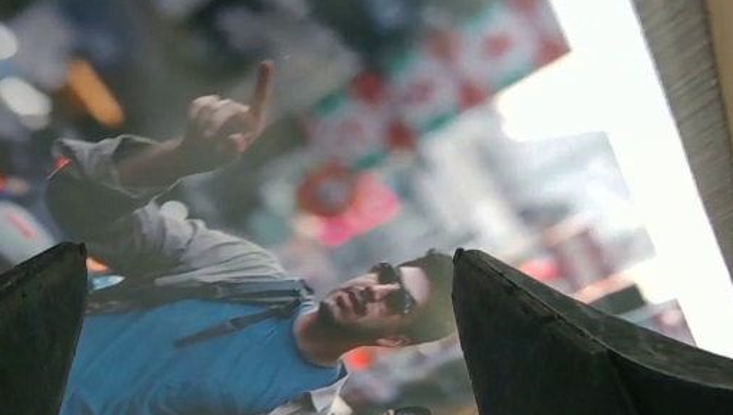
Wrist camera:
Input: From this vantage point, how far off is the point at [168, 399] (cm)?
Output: 22.5 cm
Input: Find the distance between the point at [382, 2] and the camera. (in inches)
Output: 5.9 in
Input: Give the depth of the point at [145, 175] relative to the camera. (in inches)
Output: 6.7 in
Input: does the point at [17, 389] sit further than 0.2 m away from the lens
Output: no
